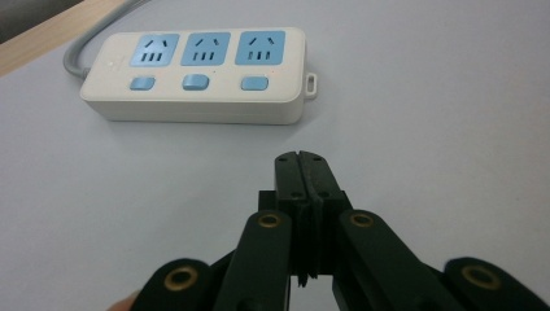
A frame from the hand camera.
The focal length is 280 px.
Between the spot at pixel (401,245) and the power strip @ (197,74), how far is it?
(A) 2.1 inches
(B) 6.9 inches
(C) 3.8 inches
B
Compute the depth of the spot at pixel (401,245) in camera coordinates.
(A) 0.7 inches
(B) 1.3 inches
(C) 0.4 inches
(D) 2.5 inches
D
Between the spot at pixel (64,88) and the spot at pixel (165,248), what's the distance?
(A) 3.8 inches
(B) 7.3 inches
B
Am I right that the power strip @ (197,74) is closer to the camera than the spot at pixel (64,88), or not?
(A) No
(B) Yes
B
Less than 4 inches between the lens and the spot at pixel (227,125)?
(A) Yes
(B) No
B
